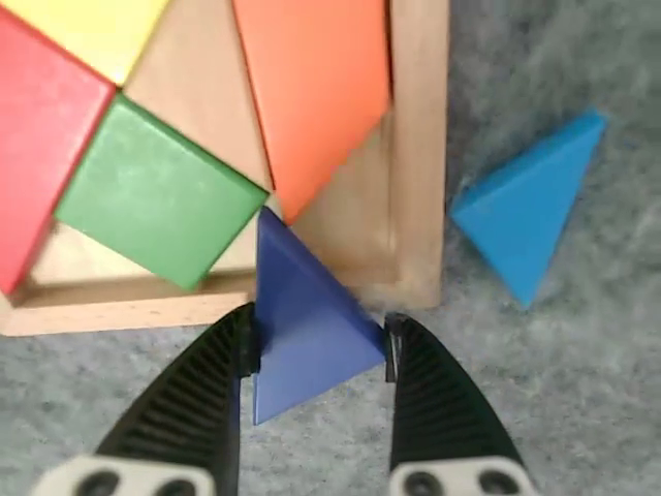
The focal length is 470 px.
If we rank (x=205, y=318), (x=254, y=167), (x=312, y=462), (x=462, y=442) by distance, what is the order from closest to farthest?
(x=462, y=442), (x=254, y=167), (x=205, y=318), (x=312, y=462)

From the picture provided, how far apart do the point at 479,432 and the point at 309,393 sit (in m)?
0.051

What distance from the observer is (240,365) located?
106mm

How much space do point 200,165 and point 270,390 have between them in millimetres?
60

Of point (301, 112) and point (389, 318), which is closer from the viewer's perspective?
point (301, 112)

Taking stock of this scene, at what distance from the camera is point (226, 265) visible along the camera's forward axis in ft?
0.405

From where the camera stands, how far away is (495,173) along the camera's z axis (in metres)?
0.104

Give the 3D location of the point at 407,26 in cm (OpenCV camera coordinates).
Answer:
(1.5, -3.9, 8.4)

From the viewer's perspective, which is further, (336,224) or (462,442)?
(336,224)

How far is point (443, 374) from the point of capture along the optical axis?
3.85 inches

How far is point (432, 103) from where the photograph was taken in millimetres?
93

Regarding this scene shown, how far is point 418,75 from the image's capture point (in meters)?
0.090

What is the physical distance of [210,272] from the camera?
12.5 centimetres

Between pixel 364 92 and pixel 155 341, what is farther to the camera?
pixel 155 341

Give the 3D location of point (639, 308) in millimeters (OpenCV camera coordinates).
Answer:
(83, 17, 125)

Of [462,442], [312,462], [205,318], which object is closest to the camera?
[462,442]

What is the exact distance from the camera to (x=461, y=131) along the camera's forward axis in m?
0.100

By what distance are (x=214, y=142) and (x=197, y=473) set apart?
2.51 inches

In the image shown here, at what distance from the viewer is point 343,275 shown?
12.1 centimetres

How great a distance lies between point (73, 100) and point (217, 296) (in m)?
0.055

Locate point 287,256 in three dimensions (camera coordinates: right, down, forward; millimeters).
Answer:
(-9, 3, 106)

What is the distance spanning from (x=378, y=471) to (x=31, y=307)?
128 millimetres

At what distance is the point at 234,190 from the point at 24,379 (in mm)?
106
